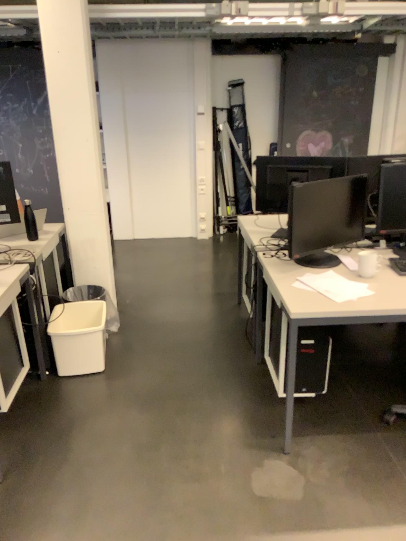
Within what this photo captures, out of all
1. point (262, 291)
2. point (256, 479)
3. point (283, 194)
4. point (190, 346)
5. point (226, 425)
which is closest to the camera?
point (256, 479)

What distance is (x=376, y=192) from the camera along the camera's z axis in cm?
270

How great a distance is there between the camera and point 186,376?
2680 mm

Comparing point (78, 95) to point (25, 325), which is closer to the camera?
point (25, 325)

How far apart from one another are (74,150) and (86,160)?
4.1 inches

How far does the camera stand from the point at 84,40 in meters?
2.81

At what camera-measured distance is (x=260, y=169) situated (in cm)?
291

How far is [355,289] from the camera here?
199 cm

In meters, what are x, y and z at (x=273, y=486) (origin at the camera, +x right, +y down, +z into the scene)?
(0.30, 0.94, 1.90)

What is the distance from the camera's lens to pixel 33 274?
2.58 m

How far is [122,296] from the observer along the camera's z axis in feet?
12.6

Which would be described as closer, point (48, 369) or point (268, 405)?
point (268, 405)

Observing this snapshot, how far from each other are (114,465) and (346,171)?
2012mm

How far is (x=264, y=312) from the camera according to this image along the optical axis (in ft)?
8.19

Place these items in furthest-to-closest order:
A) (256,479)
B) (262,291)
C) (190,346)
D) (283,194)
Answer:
1. (190,346)
2. (283,194)
3. (262,291)
4. (256,479)

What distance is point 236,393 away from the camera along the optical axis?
8.23 feet

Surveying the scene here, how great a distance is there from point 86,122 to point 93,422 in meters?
1.88

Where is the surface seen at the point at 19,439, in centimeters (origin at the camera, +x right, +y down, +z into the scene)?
(-88, 85, 216)

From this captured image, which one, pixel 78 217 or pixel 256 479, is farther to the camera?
pixel 78 217

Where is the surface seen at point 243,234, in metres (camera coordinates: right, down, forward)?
(0.29, -0.21, 3.20)

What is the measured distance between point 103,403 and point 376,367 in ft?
5.31

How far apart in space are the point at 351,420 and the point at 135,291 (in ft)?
7.16

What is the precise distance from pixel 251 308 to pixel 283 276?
79cm
